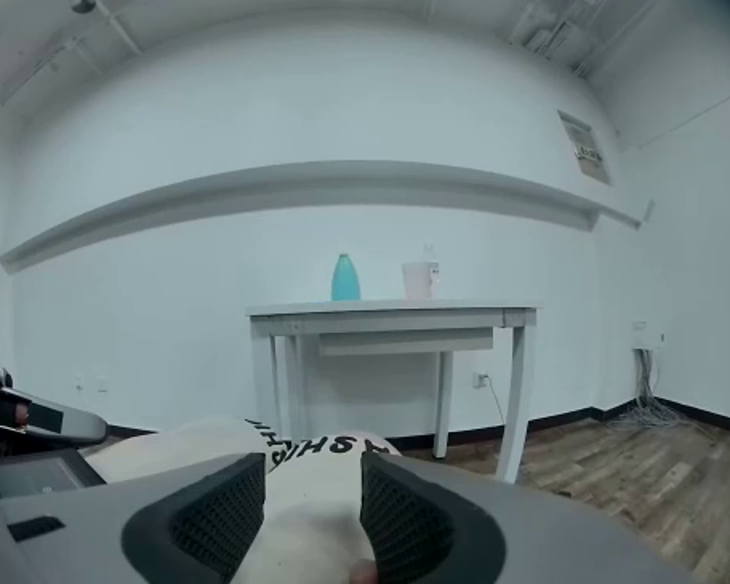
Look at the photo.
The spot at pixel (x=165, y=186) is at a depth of 99 cm.
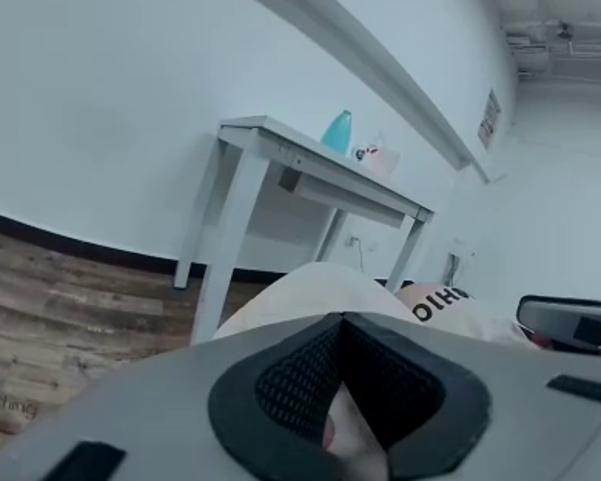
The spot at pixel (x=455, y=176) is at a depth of 185 cm.
